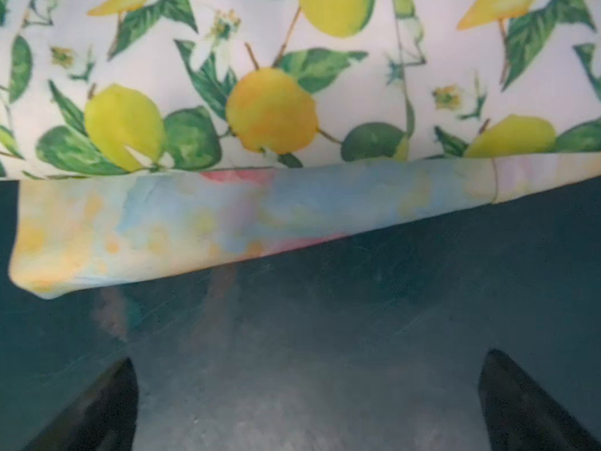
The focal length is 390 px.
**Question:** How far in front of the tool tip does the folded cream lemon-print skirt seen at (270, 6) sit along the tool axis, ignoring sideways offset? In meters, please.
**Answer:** approx. 0.056 meters

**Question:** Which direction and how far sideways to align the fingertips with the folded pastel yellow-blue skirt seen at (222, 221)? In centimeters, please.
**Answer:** left: 2.5 centimeters

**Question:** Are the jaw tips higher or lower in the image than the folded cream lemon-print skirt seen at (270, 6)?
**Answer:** lower

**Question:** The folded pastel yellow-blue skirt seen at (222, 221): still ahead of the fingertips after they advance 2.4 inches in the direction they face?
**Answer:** no

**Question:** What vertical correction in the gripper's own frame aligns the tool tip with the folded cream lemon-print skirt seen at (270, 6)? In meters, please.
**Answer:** up: 0.078 meters

